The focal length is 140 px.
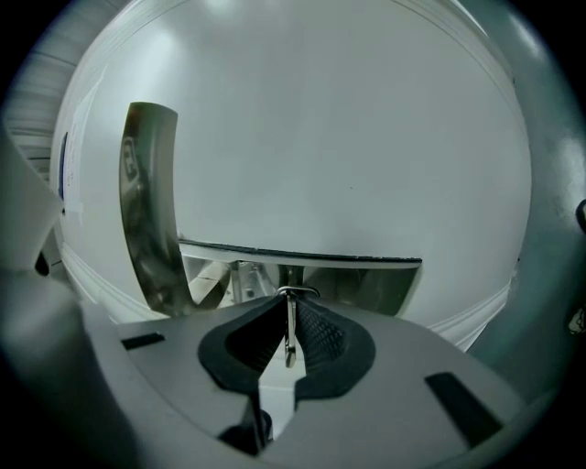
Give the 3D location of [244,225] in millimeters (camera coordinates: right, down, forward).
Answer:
(-40, -4, 110)

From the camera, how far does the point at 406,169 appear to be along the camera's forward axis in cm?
9.8

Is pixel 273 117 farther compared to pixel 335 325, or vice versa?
pixel 273 117

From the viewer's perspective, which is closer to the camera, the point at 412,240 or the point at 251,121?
the point at 251,121

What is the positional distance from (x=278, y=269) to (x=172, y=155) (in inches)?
6.50

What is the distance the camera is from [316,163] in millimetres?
99

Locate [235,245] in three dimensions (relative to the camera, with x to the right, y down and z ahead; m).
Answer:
(-0.051, 0.013, 0.117)

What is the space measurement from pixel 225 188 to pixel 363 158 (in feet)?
0.373

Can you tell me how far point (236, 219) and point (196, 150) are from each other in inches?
2.76

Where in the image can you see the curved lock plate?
[146, 211]

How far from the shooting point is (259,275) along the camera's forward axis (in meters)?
0.125

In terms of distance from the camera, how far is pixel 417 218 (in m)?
0.109

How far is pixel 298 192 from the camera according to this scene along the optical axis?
105 mm

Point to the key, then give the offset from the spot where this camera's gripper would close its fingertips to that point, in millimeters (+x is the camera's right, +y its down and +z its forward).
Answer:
(289, 330), offset (4, 25, -12)

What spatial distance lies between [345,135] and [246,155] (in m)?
0.079

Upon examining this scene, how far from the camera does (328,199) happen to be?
0.106 meters

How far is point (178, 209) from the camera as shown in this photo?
0.346ft

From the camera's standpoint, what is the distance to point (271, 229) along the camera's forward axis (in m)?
0.111
